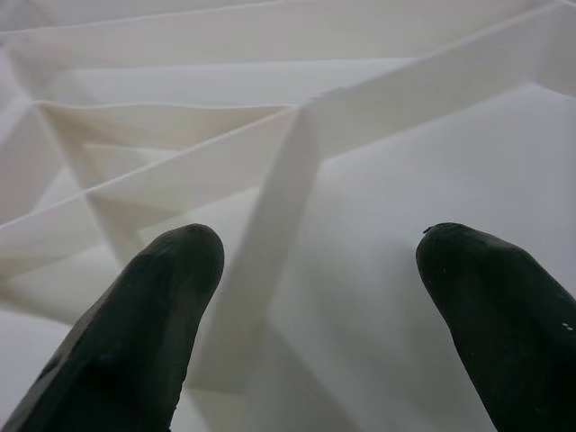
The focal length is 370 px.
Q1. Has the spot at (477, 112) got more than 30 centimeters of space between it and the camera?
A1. no

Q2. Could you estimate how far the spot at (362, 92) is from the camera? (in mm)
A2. 150 millimeters

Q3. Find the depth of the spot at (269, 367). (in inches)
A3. 4.7 inches

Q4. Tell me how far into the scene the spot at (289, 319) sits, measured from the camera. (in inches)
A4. 4.9 inches

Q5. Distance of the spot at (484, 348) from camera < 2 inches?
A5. no

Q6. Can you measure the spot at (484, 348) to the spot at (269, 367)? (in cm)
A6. 6.9 centimeters

